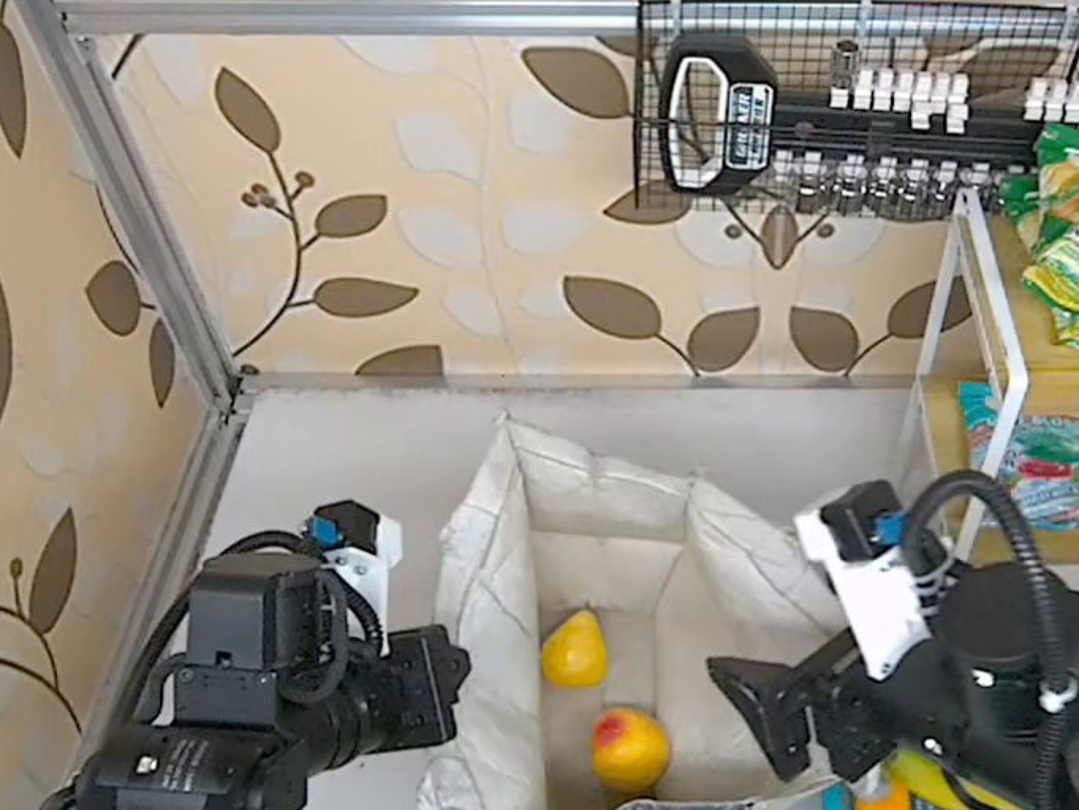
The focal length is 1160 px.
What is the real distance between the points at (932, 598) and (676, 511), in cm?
24.8
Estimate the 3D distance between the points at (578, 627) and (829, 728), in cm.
44.7
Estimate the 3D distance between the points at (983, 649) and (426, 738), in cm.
33.6
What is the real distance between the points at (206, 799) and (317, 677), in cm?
12.9
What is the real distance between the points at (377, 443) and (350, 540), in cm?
14.6
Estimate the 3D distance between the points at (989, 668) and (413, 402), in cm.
87.0
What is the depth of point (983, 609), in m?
0.49
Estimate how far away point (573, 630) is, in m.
0.98
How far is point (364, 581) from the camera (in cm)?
68.3
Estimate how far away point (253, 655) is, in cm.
55.1
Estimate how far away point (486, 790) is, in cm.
71.3
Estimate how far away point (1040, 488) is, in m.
0.89
